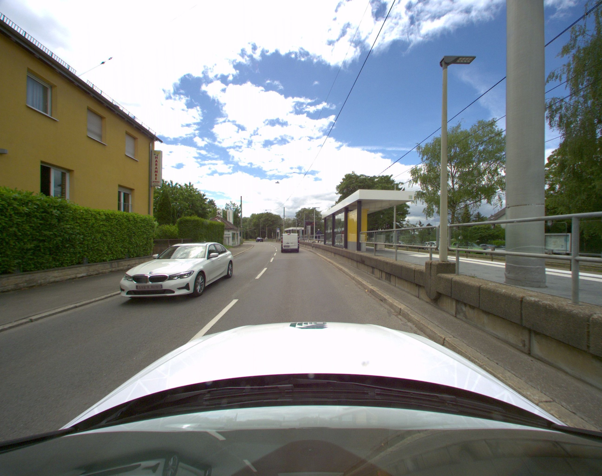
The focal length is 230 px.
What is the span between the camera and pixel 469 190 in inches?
878

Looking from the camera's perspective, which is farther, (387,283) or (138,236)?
(138,236)

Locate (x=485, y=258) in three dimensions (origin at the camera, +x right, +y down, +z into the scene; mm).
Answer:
(14028, 1661, 17503)

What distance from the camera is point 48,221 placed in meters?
6.77

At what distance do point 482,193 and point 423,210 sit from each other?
613 centimetres

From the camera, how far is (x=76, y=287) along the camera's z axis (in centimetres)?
666

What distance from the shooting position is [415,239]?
31541 millimetres

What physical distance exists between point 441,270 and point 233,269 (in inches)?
302

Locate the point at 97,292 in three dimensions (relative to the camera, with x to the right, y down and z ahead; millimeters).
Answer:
(-5871, 1563, 6357)

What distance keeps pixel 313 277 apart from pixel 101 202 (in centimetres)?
1182

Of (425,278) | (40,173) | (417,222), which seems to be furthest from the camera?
(417,222)

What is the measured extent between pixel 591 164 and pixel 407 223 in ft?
65.9

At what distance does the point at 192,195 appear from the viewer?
22.9 meters

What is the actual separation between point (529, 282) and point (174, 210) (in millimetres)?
22577

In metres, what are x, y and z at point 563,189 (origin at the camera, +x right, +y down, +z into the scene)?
(13.87, -2.50, 12.09)

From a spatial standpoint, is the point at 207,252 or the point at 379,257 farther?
the point at 207,252

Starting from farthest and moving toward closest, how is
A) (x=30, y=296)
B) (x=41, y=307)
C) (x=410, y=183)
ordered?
(x=410, y=183), (x=30, y=296), (x=41, y=307)

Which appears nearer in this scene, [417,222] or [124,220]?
[124,220]

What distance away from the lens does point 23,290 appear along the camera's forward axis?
613 centimetres

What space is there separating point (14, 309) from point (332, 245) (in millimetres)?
14359

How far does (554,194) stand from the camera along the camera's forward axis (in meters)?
12.1

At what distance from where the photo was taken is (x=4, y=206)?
223 inches

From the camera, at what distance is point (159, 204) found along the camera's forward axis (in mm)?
18900
